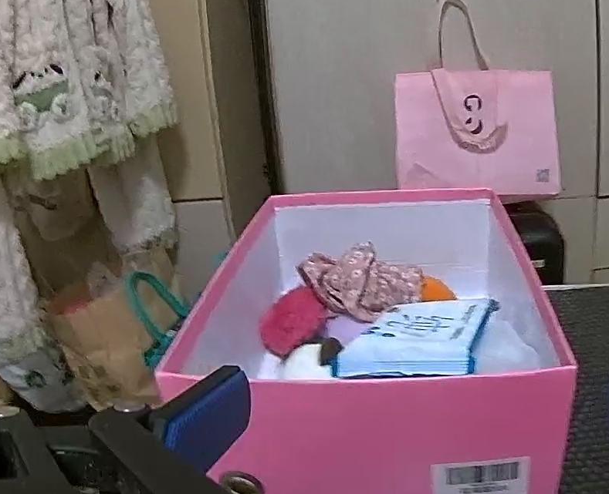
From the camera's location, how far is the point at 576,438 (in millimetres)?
334

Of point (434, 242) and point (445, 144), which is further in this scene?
point (445, 144)

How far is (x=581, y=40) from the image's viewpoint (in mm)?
1062

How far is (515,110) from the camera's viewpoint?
103.3 cm

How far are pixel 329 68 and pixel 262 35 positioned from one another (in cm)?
18.5

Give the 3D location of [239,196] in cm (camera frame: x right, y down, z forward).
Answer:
(-16.3, -12.5, 142.8)

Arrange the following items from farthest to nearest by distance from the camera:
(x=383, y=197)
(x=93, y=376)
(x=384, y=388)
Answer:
1. (x=93, y=376)
2. (x=383, y=197)
3. (x=384, y=388)

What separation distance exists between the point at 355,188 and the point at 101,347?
63.5 cm

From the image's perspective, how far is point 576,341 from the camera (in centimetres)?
43.8

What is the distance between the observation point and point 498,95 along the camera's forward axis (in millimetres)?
1041

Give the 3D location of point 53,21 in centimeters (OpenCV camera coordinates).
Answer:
(-47.0, -39.3, 91.7)

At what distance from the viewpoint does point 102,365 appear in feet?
3.731

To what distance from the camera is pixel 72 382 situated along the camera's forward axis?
123.2cm

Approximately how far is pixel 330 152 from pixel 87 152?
0.501 metres

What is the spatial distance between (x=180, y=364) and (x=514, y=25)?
104.6 centimetres

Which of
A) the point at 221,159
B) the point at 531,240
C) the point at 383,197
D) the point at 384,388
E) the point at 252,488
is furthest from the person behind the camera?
the point at 221,159

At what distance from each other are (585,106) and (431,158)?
391mm

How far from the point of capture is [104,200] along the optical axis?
127.2 centimetres

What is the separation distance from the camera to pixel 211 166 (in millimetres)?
1361

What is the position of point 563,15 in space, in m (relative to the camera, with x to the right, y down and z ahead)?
(0.524, -0.492, 1.048)

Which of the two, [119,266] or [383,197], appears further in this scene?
[119,266]

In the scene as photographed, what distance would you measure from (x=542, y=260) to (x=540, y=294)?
0.764 metres

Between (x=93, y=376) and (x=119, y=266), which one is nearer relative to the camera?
(x=93, y=376)
